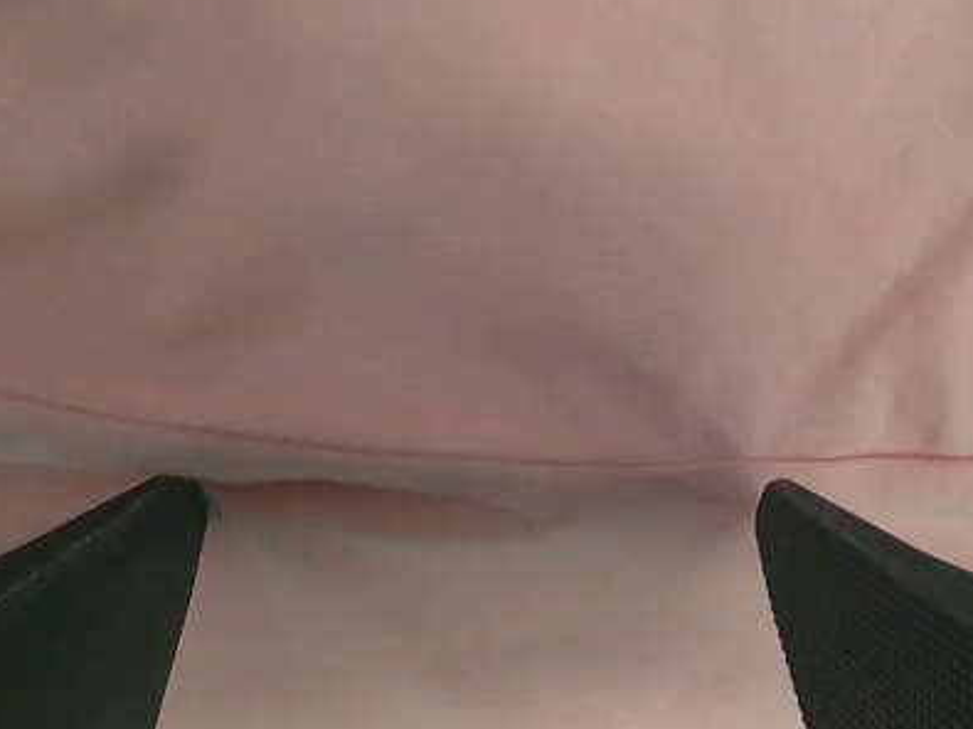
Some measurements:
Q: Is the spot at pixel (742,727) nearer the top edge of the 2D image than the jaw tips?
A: no
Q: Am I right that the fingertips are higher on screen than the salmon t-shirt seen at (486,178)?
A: no
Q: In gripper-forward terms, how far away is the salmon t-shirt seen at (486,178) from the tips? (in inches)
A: 1.2
